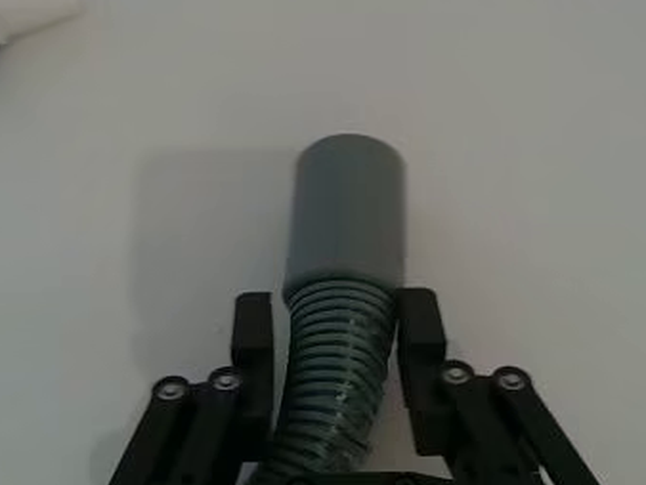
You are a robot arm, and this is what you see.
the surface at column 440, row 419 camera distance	0.146m
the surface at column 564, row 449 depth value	0.136m
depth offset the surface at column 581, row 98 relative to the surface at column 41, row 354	0.051m
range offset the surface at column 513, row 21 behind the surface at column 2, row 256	0.058m
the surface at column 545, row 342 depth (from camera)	0.184m
